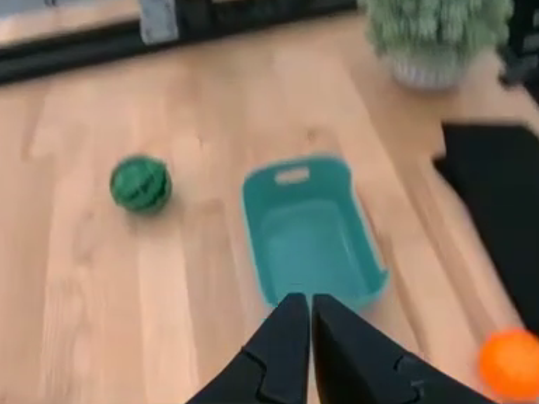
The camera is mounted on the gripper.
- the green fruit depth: 44.1 centimetres.
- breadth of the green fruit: 5.8 centimetres.
